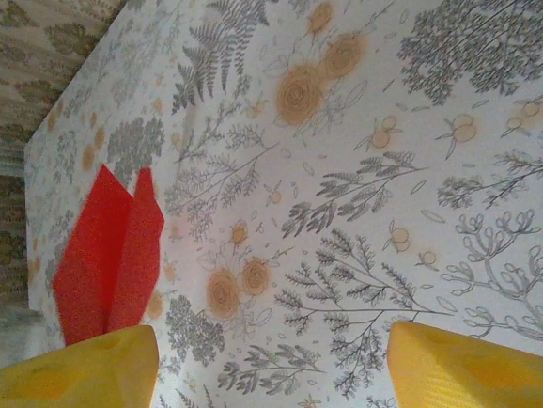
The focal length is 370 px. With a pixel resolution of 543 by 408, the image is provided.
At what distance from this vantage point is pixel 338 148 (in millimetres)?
247

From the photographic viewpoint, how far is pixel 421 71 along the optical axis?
0.702ft

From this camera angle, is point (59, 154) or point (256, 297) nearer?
point (256, 297)

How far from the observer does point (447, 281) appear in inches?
7.75

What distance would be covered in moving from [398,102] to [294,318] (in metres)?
0.160

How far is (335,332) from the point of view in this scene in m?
0.239

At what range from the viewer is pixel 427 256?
8.06 inches

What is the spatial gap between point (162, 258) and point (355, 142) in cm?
23.5

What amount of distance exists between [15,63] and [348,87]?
1.802 ft

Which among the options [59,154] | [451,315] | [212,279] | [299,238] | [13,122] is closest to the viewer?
[451,315]

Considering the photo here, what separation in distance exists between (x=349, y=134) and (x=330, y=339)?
13.5cm

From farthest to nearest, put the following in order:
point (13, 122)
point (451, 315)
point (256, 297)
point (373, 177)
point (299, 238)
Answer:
point (13, 122) > point (256, 297) > point (299, 238) > point (373, 177) > point (451, 315)

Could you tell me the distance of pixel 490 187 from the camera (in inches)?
7.35

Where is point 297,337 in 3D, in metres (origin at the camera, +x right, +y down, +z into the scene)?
(0.018, 0.094, 0.258)

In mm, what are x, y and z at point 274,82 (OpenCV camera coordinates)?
(3, -96, 290)

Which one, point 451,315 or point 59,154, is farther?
point 59,154

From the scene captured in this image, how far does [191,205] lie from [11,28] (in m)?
0.394

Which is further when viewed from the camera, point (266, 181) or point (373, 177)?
point (266, 181)

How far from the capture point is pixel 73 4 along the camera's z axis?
0.475m

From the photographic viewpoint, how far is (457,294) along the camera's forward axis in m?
0.193

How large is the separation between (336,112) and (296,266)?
4.37 inches

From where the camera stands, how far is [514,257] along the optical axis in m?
0.178

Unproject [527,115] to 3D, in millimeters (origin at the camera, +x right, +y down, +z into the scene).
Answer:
(125, -43, 178)
